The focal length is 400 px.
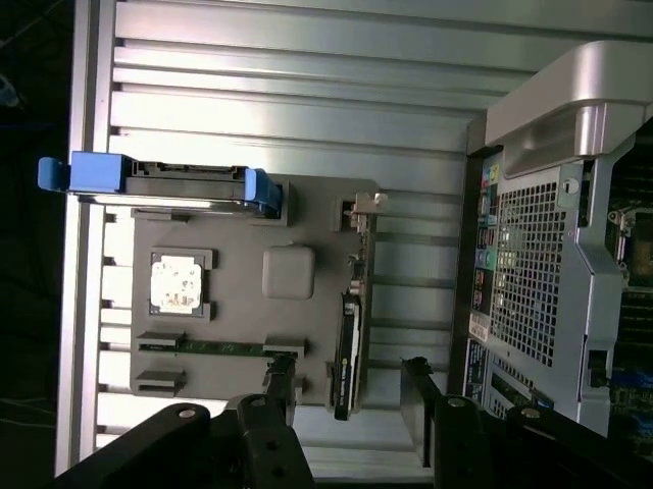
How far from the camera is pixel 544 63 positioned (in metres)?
0.362

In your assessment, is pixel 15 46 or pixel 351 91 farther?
pixel 15 46

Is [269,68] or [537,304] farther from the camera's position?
[269,68]

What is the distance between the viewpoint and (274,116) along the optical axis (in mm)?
366

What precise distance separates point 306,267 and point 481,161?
0.694 ft

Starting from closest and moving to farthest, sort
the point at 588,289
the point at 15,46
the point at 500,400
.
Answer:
the point at 588,289
the point at 500,400
the point at 15,46

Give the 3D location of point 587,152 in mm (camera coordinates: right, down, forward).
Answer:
(139, -52, 211)

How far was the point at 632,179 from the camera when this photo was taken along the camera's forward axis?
35.1 cm

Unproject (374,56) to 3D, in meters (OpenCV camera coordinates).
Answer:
(0.045, -0.176, 0.364)

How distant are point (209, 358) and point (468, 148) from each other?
29.9 cm

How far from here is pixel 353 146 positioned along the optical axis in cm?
36.7

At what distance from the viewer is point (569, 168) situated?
21.8 cm

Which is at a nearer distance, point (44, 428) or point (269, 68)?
point (269, 68)

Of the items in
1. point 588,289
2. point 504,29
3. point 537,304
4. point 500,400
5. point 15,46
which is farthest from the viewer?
point 15,46

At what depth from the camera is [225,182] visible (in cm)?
21.4

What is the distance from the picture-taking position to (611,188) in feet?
1.152

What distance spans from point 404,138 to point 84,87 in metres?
0.297

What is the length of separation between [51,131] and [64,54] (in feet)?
0.779

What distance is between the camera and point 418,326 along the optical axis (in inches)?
14.74

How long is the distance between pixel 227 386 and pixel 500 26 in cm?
41.4

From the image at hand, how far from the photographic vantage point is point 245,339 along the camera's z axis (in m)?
0.367

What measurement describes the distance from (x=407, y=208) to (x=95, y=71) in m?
0.315

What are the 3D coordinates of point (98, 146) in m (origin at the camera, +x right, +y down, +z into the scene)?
(-0.209, -0.095, 0.366)
